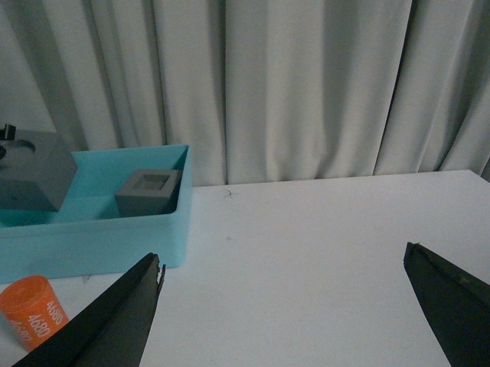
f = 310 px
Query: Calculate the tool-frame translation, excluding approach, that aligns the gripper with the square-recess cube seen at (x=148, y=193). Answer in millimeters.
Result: 160 left and 177 down
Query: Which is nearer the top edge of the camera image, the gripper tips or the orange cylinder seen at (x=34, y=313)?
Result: the gripper tips
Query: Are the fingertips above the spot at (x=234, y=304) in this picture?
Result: yes
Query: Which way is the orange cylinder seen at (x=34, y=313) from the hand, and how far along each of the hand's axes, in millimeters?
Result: 229 left, 204 down and 131 forward
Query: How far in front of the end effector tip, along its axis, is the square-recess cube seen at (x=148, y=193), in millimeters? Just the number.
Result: 332
